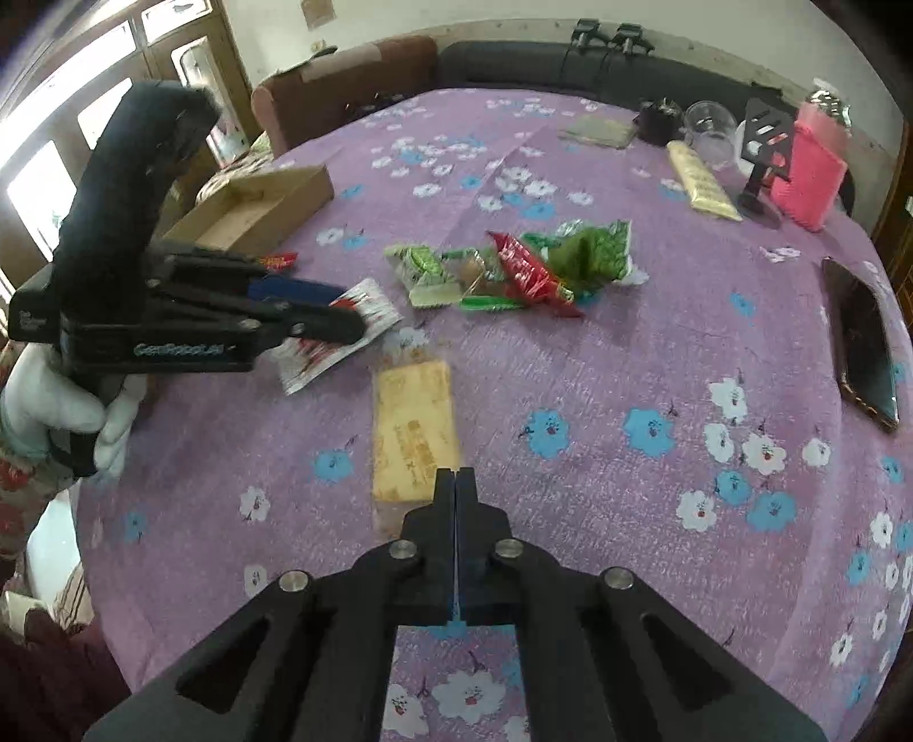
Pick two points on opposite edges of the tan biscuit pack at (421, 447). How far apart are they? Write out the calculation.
Real span ≈ 3.7 cm
Opposite edges: (372, 447), (459, 447)
Span in pixels = 459 - 372 = 87 px
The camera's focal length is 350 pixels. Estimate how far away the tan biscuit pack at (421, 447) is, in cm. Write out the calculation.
Distance = focal length · real span / span in pixels = 350 · 3.7 / 87 = 14.9 cm
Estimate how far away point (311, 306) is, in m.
0.146
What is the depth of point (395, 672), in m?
0.100
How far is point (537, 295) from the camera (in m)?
0.167
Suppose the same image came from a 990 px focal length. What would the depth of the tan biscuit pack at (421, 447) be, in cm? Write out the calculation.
Distance = focal length · real span / span in pixels = 990 · 3.7 / 87 = 42.1 cm
